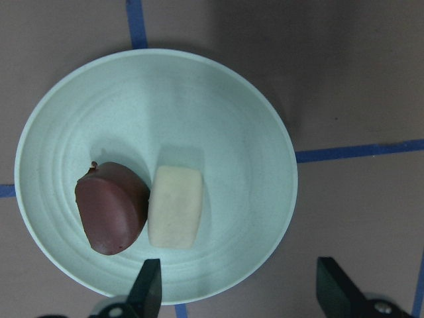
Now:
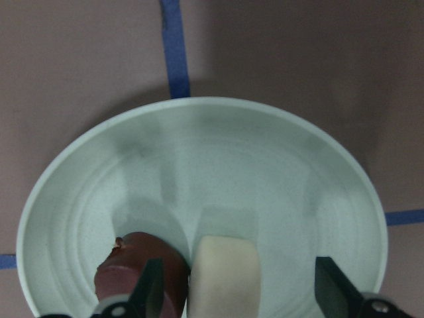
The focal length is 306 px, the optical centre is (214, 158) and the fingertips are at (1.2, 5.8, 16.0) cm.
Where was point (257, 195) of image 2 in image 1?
[202, 134]
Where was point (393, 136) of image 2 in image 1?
[302, 89]
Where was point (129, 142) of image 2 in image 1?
[102, 87]
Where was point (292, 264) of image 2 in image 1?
[232, 192]
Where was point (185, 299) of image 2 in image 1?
[146, 212]
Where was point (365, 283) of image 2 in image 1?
[286, 202]
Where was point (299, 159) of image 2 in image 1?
[232, 105]
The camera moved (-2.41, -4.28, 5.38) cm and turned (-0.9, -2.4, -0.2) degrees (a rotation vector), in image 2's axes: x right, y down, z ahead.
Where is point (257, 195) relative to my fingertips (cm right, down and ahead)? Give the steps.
Match in image 1: (202, 134)
Lens distortion: small
With the camera's turn undone = (202, 134) rotated by (0.9, 2.4, 0.2) degrees = (215, 129)
Shift in y = 129 − 195 = -66 px
Pixels from centre = 129 − 158 = -29 px
Depth = (focal length × move down − pixels from centre × move ahead) / shift = (306 × (-4.28) − (-29) × 5.38) / (-66) = (-1309.68 − (-156.02)) / (-66) = -1153.66 / (-66) = 17.5 cm
Right of the camera = (x − centre x) × depth / focal length = (257 − 214) × 17.5 / 306 = 2.5 cm
Down from the camera = (y − centre y) × depth / focal length = (195 − 158) × 17.5 / 306 = 2.1 cm
From the fingertips = (right, down, depth) − fingertips = (2.5, 2.1, 17.5) − (1.2, 5.8, 16.0) = (1.3, -3.7, 1.5) cm
Between the fingers? no
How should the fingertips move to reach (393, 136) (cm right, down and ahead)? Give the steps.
Match in image 1: (302, 89)
Lens distortion: small
With the camera's turn undone = (302, 89) rotated by (0.9, 2.4, 0.2) degrees = (317, 83)
Shift in x = 317 − 393 = -76 px
Pixels from centre = 317 − 214 = 103 px
Depth = (focal length × move right − pixels from centre × move ahead) / shift = (306 × (-2.41) − 103 × 5.38) / (-76) = (-737.46 − 554.14) / (-76) = -1291.6 / (-76) = 17.0 cm
Right of the camera = (x − centre x) × depth / focal length = (393 − 214) × 17.0 / 306 = 9.9 cm
Down from the camera = (y − centre y) × depth / focal length = (136 − 158) × 17.0 / 306 = -1.2 cm
From the fingertips = (right, down, depth) − fingertips = (9.9, -1.2, 17.0) − (1.2, 5.8, 16.0) = (8.7, -7.0, 1.0) cm
Between the fingers? no
